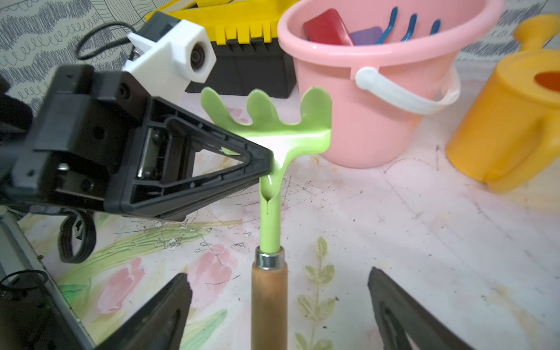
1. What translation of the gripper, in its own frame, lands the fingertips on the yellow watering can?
0.254m to the right, 0.015m up, 0.149m forward
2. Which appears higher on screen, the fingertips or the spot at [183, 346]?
the fingertips
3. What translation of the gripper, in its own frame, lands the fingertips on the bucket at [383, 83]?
0.087m to the right, 0.076m up, 0.113m forward
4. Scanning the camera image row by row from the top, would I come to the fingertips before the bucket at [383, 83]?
no
